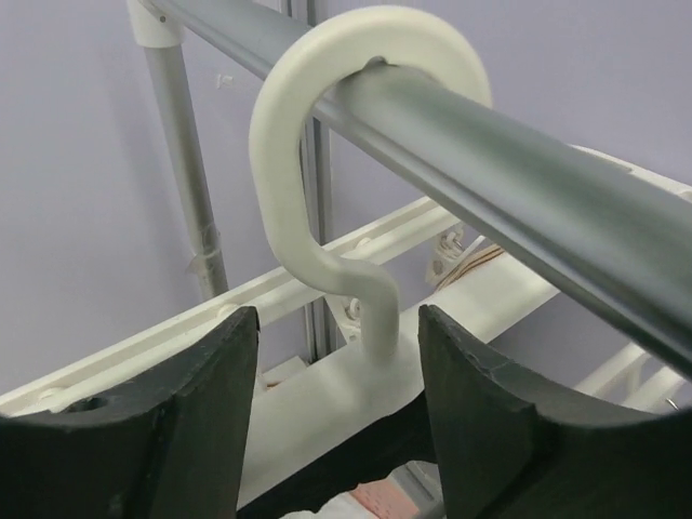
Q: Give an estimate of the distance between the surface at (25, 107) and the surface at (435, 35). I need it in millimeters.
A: Looks like 381 mm.
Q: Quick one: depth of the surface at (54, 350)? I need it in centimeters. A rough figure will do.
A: Around 49 cm.
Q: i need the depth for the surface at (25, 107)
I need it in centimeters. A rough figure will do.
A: About 37 cm from the camera.
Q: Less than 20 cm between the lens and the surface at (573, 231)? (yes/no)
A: yes
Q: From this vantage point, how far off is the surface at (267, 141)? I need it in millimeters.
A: The camera is 125 mm from the surface at (267, 141).
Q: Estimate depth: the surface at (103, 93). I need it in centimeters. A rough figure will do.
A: It's about 40 cm away.
